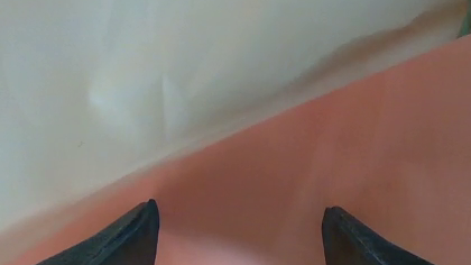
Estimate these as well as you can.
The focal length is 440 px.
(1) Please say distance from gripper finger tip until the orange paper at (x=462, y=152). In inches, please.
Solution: around 3.1 inches
